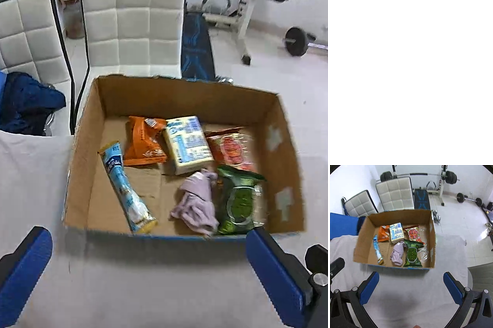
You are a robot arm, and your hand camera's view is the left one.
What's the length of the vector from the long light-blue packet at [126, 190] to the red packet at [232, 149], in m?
Roughly 0.202 m
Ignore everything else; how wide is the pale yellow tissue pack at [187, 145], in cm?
Roughly 7.0 cm
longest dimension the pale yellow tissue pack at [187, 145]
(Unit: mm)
Roughly 99 mm
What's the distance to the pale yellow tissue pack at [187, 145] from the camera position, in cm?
Roughly 40.2 cm
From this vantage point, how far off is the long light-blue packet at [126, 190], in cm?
Roughly 38.0 cm
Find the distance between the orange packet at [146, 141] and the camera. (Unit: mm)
Roughly 400 mm
